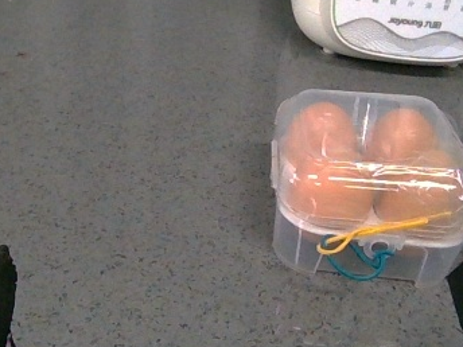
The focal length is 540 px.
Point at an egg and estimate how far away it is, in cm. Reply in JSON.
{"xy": [423, 187], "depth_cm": 26.0}
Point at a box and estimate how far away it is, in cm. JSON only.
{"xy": [376, 170], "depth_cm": 27.1}
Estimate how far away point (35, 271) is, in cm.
28.3
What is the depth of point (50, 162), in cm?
37.1
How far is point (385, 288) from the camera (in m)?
0.287
